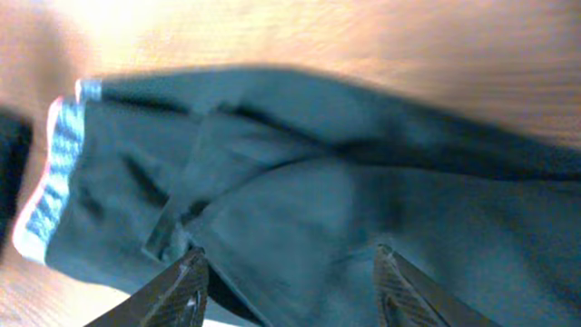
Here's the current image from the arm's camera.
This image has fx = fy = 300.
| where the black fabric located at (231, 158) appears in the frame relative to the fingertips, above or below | above |
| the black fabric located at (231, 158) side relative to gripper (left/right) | left |
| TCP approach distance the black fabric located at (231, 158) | 0.13 metres |
